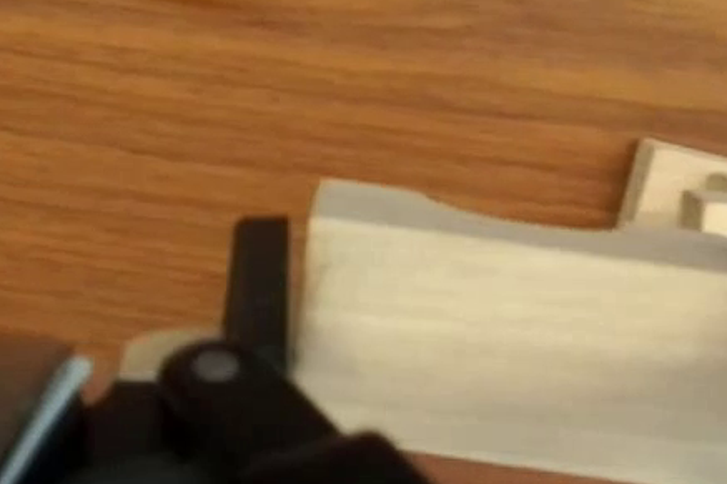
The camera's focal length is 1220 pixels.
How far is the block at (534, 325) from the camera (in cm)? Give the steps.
True size: about 3.1 cm
Endpoints: (513, 467), (549, 226)
Size in pixels = sqrt((549 - 513)^2 + (467 - 226)^2) = 244 px
Depth = focal length * true size / size in pixels = 1220 * 3.1 / 244 = 15.5 cm
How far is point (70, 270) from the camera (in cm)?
30.8
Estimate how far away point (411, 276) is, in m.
0.156
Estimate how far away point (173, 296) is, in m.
0.309
